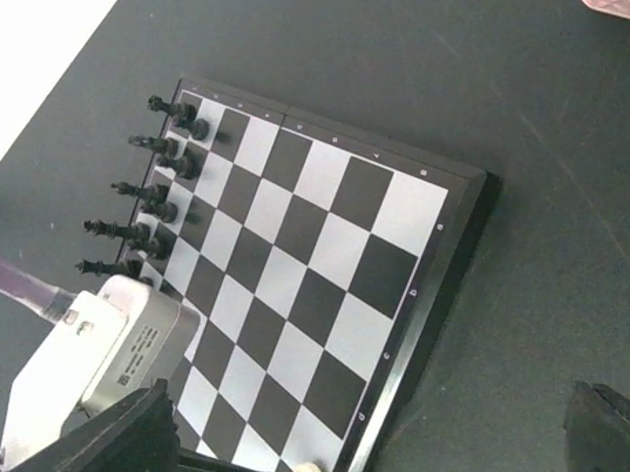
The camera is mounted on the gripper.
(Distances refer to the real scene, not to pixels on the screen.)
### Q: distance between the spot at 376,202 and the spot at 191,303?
approx 158 mm

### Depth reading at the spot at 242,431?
I'd say 304 mm.

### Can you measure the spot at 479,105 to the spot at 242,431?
Approximately 214 mm.

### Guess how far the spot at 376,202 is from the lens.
The camera is 263 mm from the spot at 376,202.

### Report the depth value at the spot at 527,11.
It's about 238 mm away.

